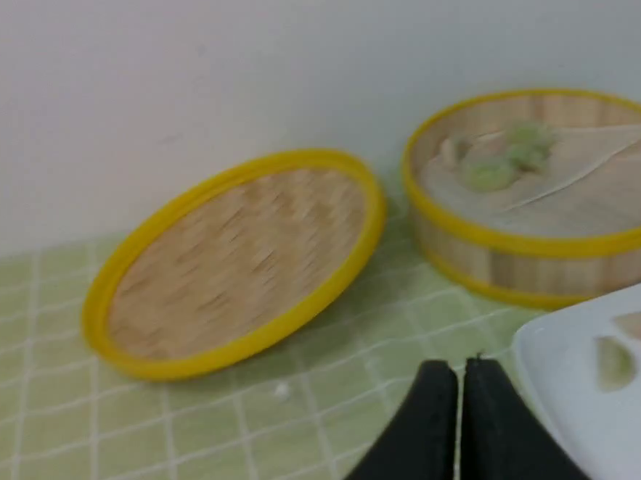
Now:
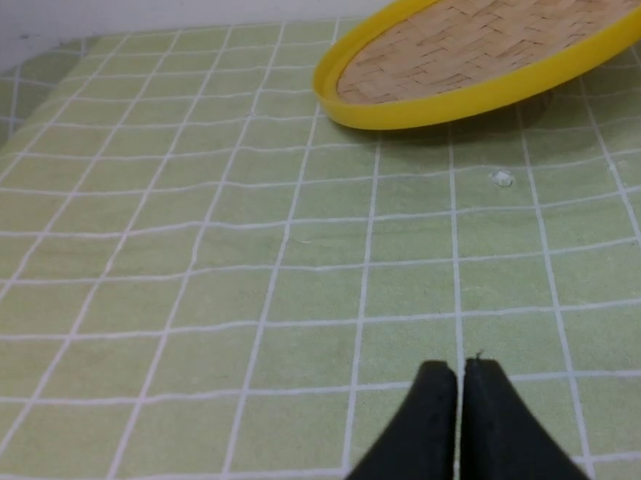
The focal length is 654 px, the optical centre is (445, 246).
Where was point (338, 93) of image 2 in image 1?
[110, 335]
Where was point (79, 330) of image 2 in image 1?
out of view
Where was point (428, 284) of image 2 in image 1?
out of view
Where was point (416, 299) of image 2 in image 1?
out of view
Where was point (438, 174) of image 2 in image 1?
[224, 400]
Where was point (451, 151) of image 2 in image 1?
[232, 372]
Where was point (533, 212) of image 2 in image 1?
[314, 422]
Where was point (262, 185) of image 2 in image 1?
[57, 453]
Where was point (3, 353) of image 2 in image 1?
out of view
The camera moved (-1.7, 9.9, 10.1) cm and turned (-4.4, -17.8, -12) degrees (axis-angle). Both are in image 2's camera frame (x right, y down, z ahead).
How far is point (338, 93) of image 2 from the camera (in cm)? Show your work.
Match in image 1: (110, 335)
Lens distortion: small
With the camera's turn undone = (110, 335) rotated by (4.4, 17.8, 12) degrees = (333, 234)
Shift in y = 234 − 93 = 141 px
Pixels from centre = 234 − 246 = -12 px
Depth = (focal length × move down − pixels from centre × move ahead) ÷ shift = (654 × 9.9 − (-12) × 10.1) ÷ 141 = (6474.6 − (-121.2)) ÷ 141 = 6595.8 ÷ 141 = 46.8 cm
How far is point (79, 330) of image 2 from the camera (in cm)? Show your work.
Match in image 1: out of view, so can't triangulate
Depth by eye ≈ 32.5 cm
